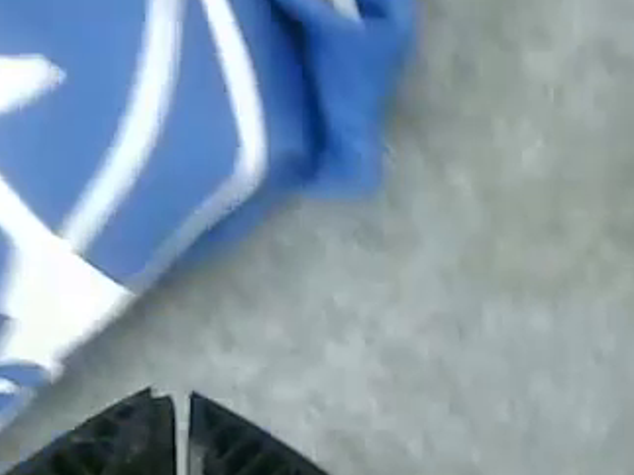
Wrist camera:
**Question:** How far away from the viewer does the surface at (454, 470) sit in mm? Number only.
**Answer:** 217

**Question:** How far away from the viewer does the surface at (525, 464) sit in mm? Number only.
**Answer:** 217

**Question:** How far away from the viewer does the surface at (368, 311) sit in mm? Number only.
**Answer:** 204

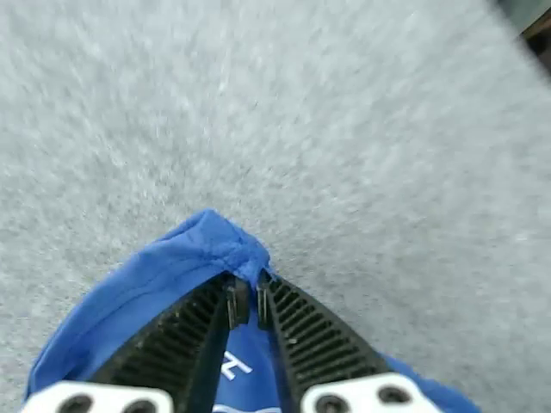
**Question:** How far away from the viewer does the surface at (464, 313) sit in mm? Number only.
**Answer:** 324

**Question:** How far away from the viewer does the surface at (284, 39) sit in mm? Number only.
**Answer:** 295

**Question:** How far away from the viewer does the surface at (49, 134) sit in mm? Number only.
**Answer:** 263

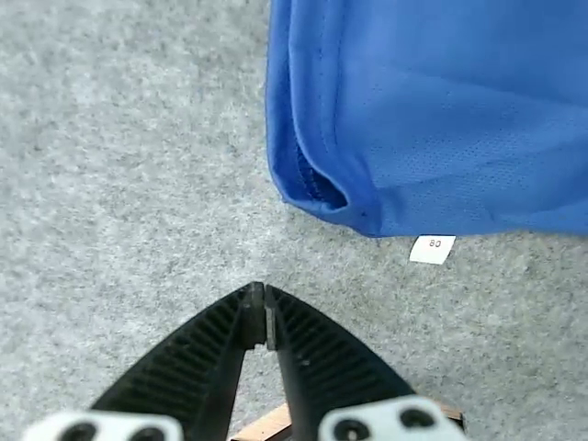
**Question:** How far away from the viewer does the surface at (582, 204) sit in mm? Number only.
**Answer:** 161

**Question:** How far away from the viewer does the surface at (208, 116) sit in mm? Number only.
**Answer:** 147

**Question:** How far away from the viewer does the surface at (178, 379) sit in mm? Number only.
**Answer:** 87

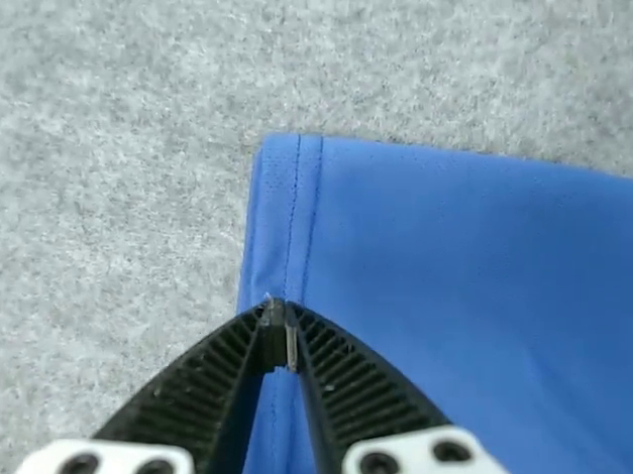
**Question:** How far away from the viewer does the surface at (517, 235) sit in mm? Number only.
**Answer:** 150

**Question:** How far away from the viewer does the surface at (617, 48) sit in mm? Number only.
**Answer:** 156

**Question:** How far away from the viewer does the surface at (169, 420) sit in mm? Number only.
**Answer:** 84

